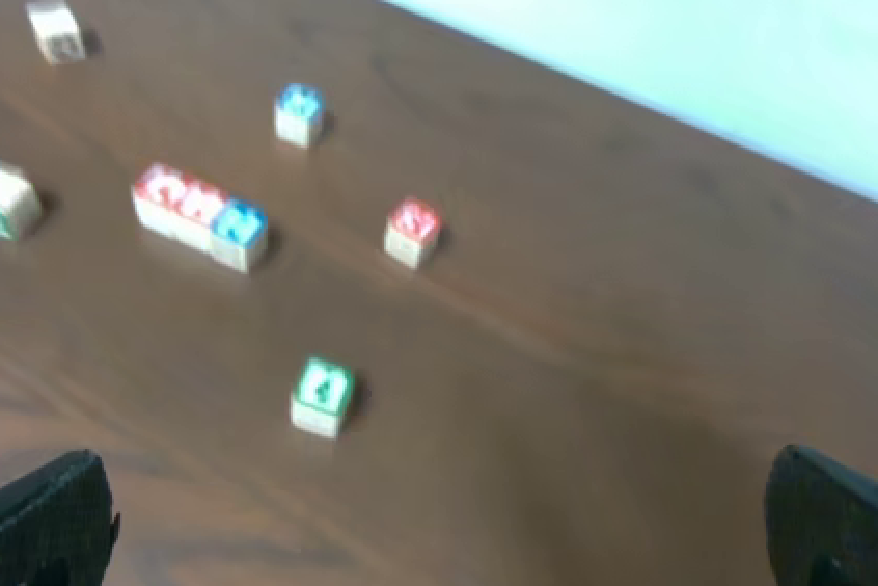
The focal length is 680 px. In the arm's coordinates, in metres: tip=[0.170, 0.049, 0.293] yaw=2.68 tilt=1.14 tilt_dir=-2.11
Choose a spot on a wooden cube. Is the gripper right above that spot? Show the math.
Wooden cube: at (414, 223)
Going straight down, the gripper lands: below the picture
Offset right in the picture ≈ 0.033 m
Offset up in the picture ≈ 0.307 m
Picture right, in the arm's axes = (cos(yaw), sin(yaw)) = (cos(2.68), sin(2.68)) = (-0.895, 0.445)
Picture up, in the arm's axes = (-sin(yaw), cos(yaw)) = (-0.445, -0.895)
Move = offset right × picture right + offset up × picture up = 0.033 × (-0.895, 0.445) + 0.307 × (-0.445, -0.895) = (-0.166, -0.260) m
Goal = tip + move = (0.170, 0.049) + (-0.166, -0.260) = (0.004, -0.211) m
Length of the move = √((-0.166)² + (-0.260)²) = 0.308 m
Lined up (within 0.02 m)? 0.308 ≥ 0.02, so no
